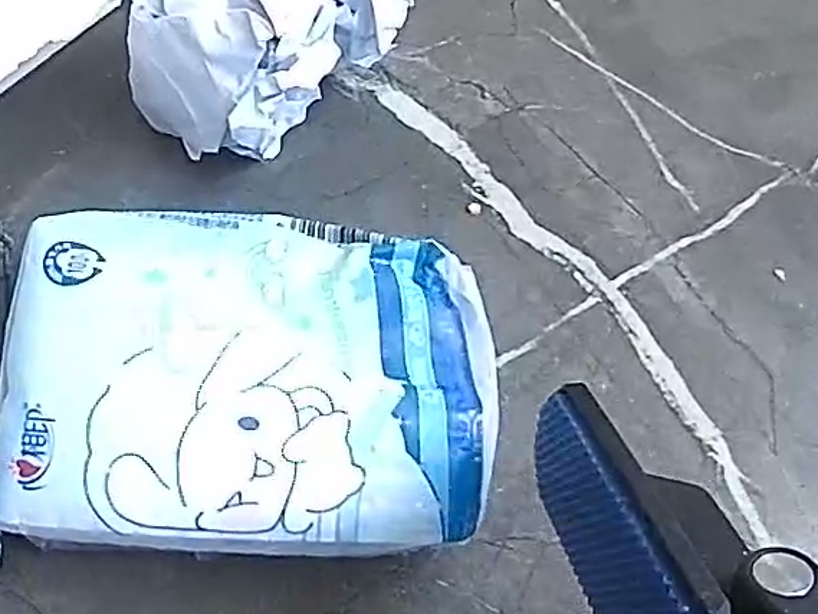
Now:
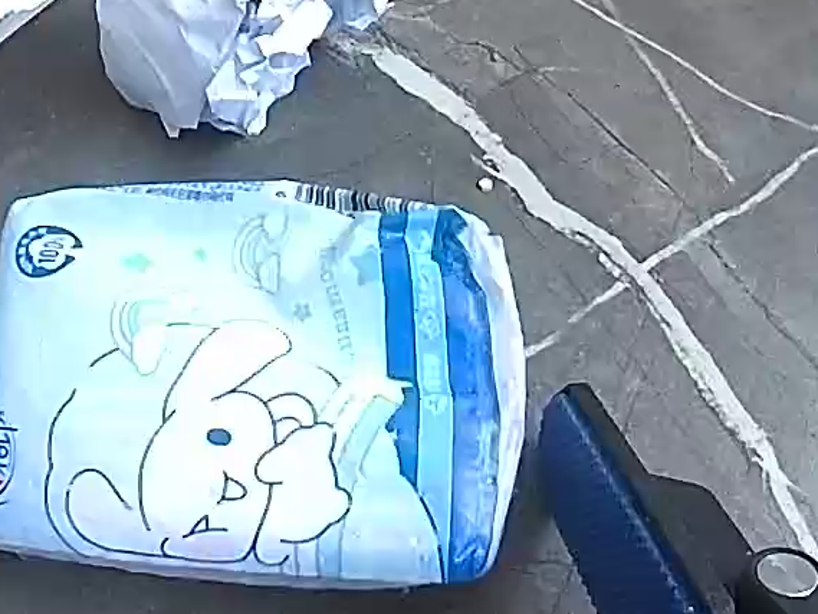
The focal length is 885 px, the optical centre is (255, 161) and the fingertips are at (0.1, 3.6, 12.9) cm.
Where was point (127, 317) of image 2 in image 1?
[158, 320]
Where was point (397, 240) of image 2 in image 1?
[386, 267]
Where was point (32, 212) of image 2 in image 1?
[54, 229]
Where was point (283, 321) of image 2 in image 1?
[290, 330]
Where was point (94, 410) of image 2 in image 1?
[129, 402]
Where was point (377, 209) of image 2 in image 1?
[365, 241]
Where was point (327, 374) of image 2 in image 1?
[339, 371]
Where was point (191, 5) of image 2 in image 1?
[216, 41]
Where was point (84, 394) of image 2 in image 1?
[119, 388]
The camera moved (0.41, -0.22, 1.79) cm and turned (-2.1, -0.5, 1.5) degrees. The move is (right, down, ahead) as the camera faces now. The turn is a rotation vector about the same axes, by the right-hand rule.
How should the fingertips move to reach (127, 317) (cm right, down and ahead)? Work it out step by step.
Same point in image 1: (158, 320)
Lens distortion: small
Corrected for the turn = (158, 320) rotated by (2.1, 0.5, -1.5) degrees = (170, 289)
Parallax in x = 170 - 127 = 43 px
Pixels from centre = 170 - 255 = -85 px
Depth = (focal length * move right - pixels from centre * move ahead) / parallax = (885 * 0.41 - (-85) * 1.79) / 43 = (362.85 - (-152.15)) / 43 = 515 / 43 = 12.0 cm
Right of the camera = (x - centre x) * depth / focal length = (127 - 255) * 12.0 / 885 = -1.7 cm
Down from the camera = (y - centre y) * depth / focal length = (317 - 161) * 12.0 / 885 = 2.1 cm
Offset = (right, down, depth) - fingertips = (-1.7, 2.1, 12.0) - (0.1, 3.6, 12.9) = (-1.8, -1.5, -0.9) cm
Would closing now pinch that exact spot? maybe
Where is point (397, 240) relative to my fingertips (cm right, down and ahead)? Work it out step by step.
Same point in image 1: (386, 267)
Lens distortion: small
Corrected for the turn = (386, 267) rotated by (2.1, 0.5, -1.5) degrees = (396, 231)
Parallax in y = 231 - 240 = -9 px, too small to triangulate
Depth ~ 12.4 cm
Right of the camera = (x - centre x) * depth / focal length = (397 - 255) * 12.4 / 885 = 2.0 cm
Down from the camera = (y - centre y) * depth / focal length = (240 - 161) * 12.4 / 885 = 1.1 cm
Offset = (right, down, depth) - fingertips = (2.0, 1.1, 12.4) - (0.1, 3.6, 12.9) = (1.9, -2.5, -0.5) cm
Would closing now pinch that exact spot? no
